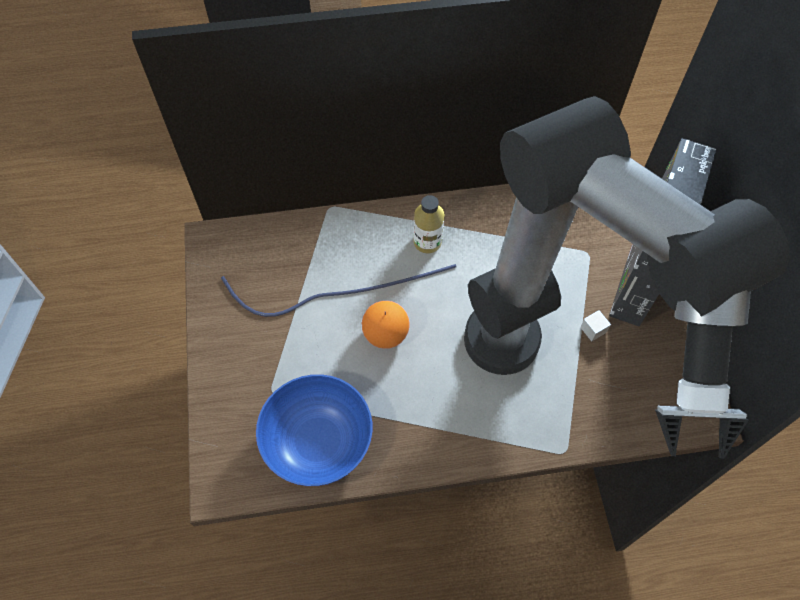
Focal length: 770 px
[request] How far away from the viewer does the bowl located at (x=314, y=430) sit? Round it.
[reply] 4 feet
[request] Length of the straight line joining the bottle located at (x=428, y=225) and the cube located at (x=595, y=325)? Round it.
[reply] 1 foot
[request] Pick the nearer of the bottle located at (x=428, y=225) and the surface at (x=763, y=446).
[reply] the bottle located at (x=428, y=225)
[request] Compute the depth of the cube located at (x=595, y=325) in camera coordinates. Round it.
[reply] 4 feet
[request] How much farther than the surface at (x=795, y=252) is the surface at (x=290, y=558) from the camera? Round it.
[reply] 3 feet
